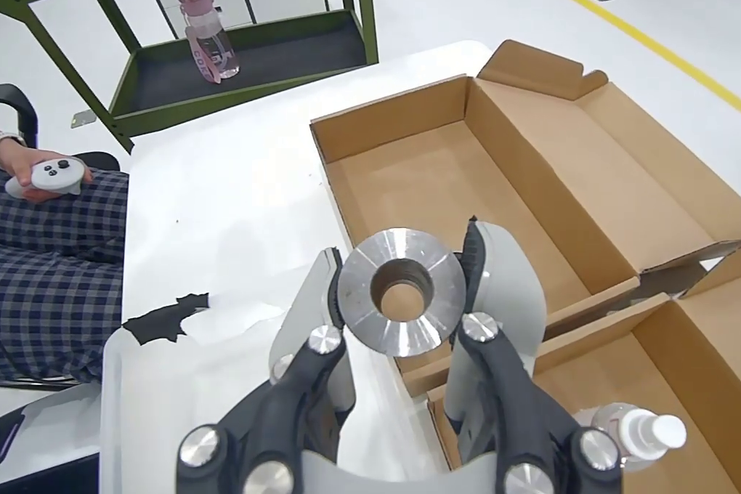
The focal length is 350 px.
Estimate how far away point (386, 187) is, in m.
0.43
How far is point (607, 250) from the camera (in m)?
0.30
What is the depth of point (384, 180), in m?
0.44
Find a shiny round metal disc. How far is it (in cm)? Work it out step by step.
Position in the image: (399, 255)
Opposite edges: (401, 228), (401, 356)
Size in pixels = 356 − 228 = 128 px
True size ≈ 4.2 cm
Depth = focal length × true size / size in pixels = 350 × 4.2 / 128 = 11.5 cm
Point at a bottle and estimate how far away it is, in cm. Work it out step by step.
Position in the image: (211, 49)
Opposite edges: (186, 36), (221, 24)
Size in pixels = √((221 − 186)² + (36 − 24)²) = 37 px
True size ≈ 8.7 cm
Depth = focal length × true size / size in pixels = 350 × 8.7 / 37 = 82.3 cm
